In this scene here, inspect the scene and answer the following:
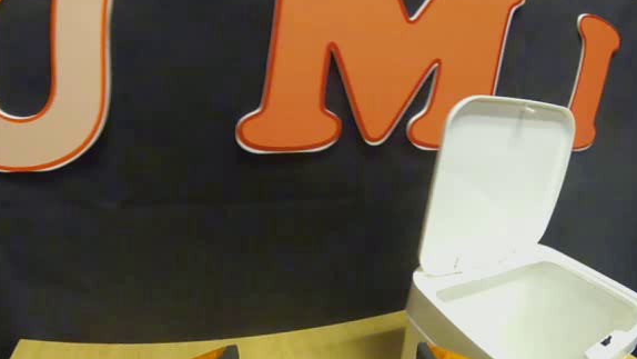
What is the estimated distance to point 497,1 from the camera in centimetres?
38.2

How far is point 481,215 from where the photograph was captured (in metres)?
0.335

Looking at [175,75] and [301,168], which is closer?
[175,75]

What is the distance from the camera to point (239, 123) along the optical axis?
36.9 cm

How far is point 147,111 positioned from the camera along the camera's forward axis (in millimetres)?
334

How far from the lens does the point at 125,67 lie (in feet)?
1.004

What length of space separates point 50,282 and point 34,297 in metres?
0.057

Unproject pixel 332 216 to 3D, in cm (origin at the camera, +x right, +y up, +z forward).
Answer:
(1.8, -5.4, 46.3)

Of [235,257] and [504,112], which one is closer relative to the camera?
[504,112]

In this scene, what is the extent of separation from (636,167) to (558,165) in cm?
54.1

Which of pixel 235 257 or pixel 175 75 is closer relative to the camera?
pixel 175 75

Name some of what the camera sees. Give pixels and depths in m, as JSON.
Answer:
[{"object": "bin", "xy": [528, 323], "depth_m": 0.358}]

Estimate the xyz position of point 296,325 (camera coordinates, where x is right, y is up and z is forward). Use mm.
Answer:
(-38, -275, 548)

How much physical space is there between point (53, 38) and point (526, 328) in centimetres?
66.7

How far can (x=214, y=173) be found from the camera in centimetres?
38.7

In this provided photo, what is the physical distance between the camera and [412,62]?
0.393 metres

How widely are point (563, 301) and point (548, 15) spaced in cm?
47.5

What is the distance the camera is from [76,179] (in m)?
0.338
